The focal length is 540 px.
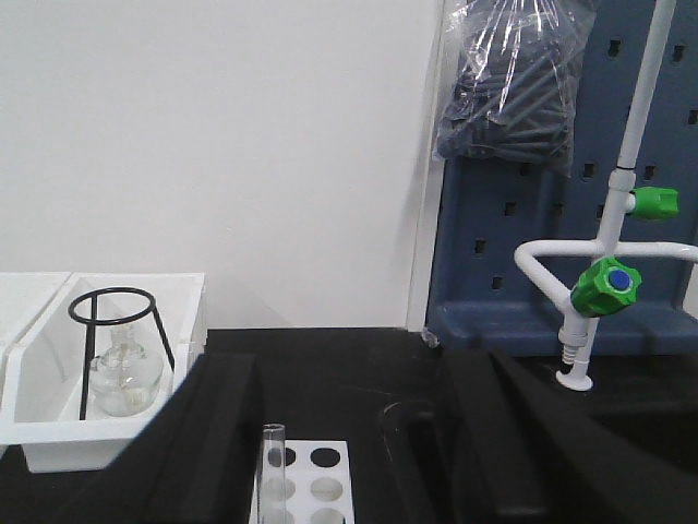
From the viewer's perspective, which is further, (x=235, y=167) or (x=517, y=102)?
(x=235, y=167)

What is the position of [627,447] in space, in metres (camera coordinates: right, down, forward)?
(0.040, 0.029, 0.079)

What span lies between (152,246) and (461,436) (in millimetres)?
698

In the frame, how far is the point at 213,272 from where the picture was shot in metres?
0.753

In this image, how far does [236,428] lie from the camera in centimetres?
8.9

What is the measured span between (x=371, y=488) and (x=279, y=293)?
32.8 cm

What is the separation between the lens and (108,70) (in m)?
0.648

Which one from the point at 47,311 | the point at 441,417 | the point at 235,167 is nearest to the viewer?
the point at 441,417

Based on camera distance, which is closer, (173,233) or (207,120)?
(207,120)

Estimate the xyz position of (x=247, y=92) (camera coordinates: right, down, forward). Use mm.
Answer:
(-127, -192, 677)

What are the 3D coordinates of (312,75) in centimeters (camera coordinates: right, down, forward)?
(-4.6, -21.4, 68.2)

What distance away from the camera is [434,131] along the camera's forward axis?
71.3 cm

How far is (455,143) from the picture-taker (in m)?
0.639

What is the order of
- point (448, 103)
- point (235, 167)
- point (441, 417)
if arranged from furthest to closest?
point (235, 167), point (448, 103), point (441, 417)

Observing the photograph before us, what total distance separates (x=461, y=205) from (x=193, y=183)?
0.358 m

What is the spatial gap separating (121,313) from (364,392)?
294 millimetres

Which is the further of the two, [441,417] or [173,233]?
[173,233]

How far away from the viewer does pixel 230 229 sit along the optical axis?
0.736 m

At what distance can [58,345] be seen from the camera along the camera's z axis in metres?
0.582

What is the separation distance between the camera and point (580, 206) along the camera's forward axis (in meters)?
0.766

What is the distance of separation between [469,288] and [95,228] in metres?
0.516

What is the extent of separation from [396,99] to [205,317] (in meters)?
0.383

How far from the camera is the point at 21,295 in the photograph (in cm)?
65.6
